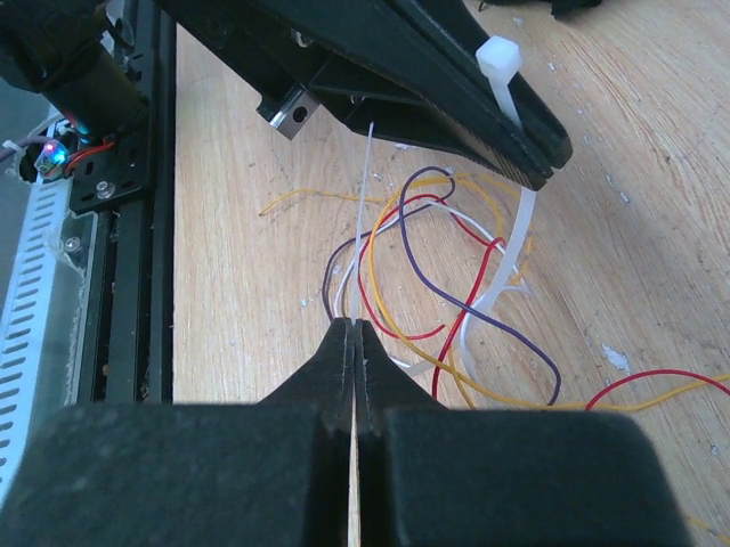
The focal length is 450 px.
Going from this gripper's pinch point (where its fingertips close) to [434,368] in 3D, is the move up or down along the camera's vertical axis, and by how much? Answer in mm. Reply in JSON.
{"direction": "down", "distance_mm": 33}

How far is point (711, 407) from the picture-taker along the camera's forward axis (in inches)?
8.35

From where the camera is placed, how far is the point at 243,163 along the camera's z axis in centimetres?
36.1

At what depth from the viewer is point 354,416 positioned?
0.249 feet

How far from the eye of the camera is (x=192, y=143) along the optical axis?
38.6 centimetres

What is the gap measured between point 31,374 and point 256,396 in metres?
0.163

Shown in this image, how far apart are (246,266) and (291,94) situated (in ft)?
0.551

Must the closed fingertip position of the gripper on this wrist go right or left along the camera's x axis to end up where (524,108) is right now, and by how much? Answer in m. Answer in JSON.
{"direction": "right", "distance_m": 0.044}

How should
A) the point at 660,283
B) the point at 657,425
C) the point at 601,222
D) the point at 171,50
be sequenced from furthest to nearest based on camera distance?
the point at 171,50, the point at 601,222, the point at 660,283, the point at 657,425

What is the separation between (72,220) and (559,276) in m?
0.369

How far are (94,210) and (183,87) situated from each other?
15.5 centimetres

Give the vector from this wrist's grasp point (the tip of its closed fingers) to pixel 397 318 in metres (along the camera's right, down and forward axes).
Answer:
(0.023, 0.007, 0.119)

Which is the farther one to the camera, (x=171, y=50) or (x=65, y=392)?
(x=171, y=50)

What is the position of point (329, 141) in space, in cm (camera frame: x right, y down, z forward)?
(-3.0, -10.6, 35.3)

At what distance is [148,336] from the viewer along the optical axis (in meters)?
0.304

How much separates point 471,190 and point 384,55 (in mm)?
207

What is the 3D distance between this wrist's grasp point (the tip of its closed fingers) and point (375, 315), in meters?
0.124

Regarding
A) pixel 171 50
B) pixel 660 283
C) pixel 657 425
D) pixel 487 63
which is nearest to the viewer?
pixel 487 63

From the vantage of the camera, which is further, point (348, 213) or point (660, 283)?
point (348, 213)

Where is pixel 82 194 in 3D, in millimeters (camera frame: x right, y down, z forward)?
(-234, -67, 364)

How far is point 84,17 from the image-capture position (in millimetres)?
319

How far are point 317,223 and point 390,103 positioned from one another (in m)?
0.171

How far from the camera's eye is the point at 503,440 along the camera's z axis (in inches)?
1.29

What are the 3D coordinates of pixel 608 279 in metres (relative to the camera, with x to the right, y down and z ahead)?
(0.137, 0.002, 0.253)

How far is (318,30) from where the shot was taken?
4.16 inches

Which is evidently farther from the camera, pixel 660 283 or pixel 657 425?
pixel 660 283

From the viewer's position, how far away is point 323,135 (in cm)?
35.8
